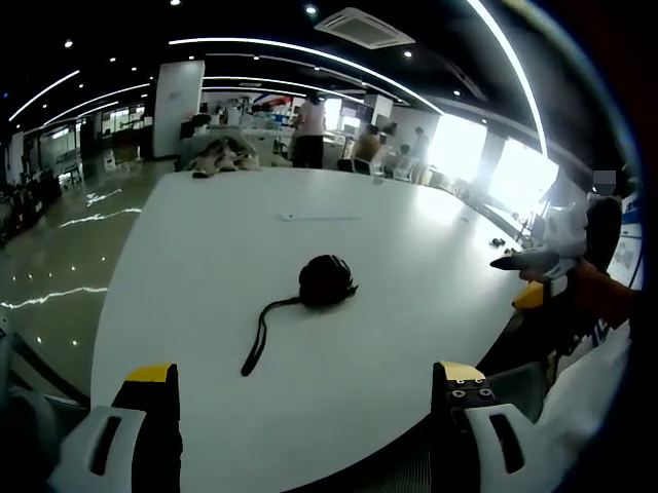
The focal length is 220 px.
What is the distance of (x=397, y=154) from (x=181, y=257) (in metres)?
4.04

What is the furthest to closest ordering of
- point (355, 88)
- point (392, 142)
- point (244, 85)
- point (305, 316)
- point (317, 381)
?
point (355, 88) > point (244, 85) > point (392, 142) > point (305, 316) > point (317, 381)

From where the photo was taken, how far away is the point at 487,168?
3.54 meters

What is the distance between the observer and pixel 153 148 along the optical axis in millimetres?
3558

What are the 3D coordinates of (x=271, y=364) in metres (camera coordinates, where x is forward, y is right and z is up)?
(0.279, -0.061, -0.145)

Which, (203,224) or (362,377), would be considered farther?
(203,224)

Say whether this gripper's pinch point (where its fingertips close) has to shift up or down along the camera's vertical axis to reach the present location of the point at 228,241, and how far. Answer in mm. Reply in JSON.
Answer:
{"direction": "up", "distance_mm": 103}

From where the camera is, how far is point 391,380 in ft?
0.93

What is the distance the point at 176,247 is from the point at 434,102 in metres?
6.94

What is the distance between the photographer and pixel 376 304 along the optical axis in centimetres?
41.2

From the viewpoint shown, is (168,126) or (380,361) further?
(168,126)

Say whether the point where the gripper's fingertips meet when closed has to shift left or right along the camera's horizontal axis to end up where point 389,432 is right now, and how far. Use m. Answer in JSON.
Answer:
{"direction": "right", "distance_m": 0.096}

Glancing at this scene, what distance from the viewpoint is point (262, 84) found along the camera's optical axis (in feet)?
15.80

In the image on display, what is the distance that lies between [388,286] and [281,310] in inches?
9.68

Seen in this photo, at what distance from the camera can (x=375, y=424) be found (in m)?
0.22

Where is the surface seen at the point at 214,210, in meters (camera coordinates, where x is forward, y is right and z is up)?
(0.596, -0.305, 0.153)

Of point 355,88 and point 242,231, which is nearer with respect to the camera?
point 242,231

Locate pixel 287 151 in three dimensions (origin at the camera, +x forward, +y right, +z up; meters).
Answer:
(3.300, -0.469, 1.829)

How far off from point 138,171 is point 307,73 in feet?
17.75

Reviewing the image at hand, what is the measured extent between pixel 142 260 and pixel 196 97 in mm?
5583

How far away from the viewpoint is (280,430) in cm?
20.4

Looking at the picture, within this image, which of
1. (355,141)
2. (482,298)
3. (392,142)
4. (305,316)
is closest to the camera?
(305,316)

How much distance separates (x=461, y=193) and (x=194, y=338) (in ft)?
18.02

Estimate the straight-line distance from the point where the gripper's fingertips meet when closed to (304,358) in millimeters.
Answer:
200

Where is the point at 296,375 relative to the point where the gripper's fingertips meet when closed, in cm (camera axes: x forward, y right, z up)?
(15.6, -3.0, -10.0)

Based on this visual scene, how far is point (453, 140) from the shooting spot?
4.22m

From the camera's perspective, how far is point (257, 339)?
11.91 inches
